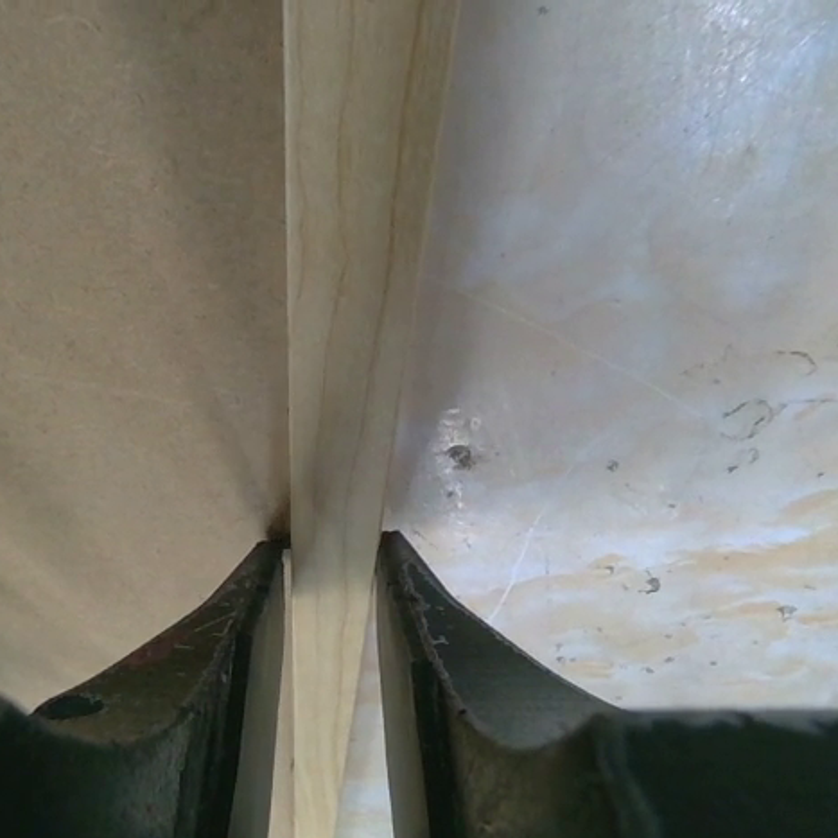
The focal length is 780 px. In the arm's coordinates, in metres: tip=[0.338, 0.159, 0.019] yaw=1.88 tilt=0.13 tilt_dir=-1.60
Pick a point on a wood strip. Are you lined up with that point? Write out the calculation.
Wood strip: at (368, 49)
Going straight down, the gripper lands at: (333, 523)
Gap right in the image ≈ 0.005 m
Gap up in the image ≈ 0.090 m
Image right, in the arm's axes = (cos(yaw), sin(yaw)) = (cos(1.88), sin(1.88)) = (-0.304, 0.953)
Image up, in the arm's axes = (-sin(yaw), cos(yaw)) = (-0.953, -0.304)
Move = gap right · image right + gap up · image up = 0.005 · (-0.304, 0.953) + 0.090 · (-0.953, -0.304) = (-0.087, -0.023) m
Goal = tip + move = (0.338, 0.159) + (-0.087, -0.023) = (0.251, 0.136) m
Distance to move = √((-0.087)² + (-0.023)²) = 0.090 m
Lined up (within 0.02 m)? 0.090 ≥ 0.02, so no
